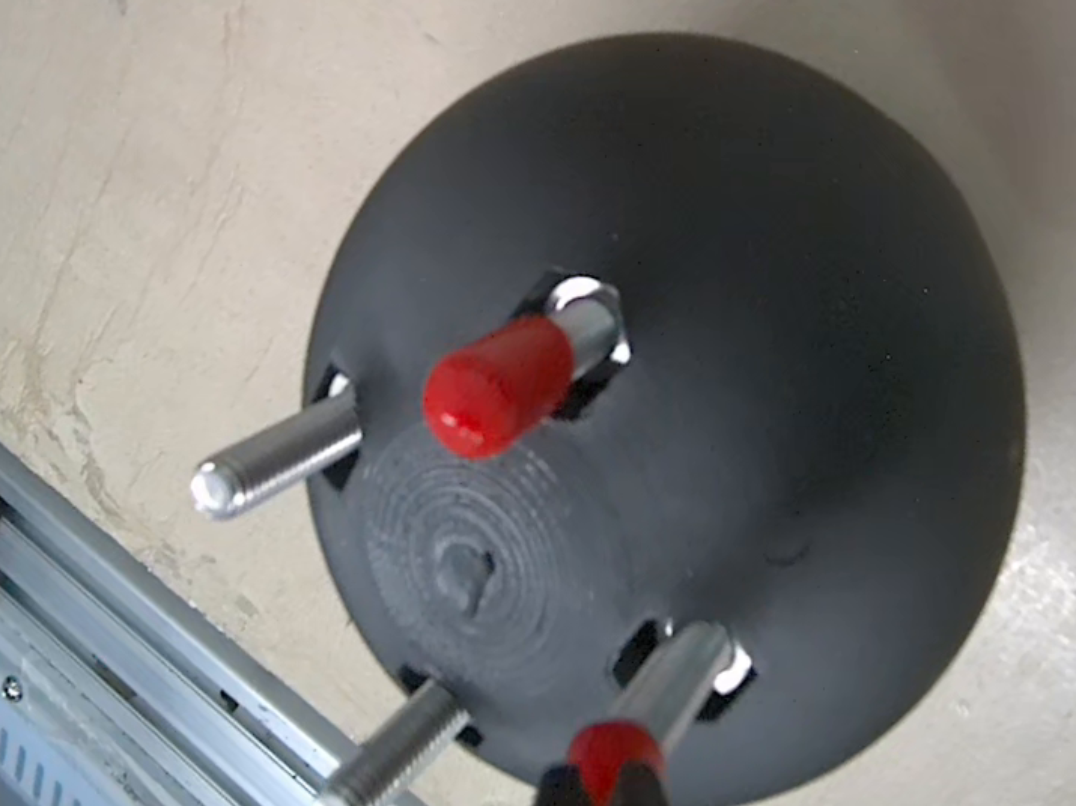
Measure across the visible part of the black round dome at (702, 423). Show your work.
Actual span ≈ 10.0 cm
Edges: (311, 351), (1019, 483)
Span in pixels = √((1019 - 311)² + (483 - 351)²) = 720 px
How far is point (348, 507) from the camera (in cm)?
14.0
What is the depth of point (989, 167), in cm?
20.5
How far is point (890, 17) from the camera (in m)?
0.208
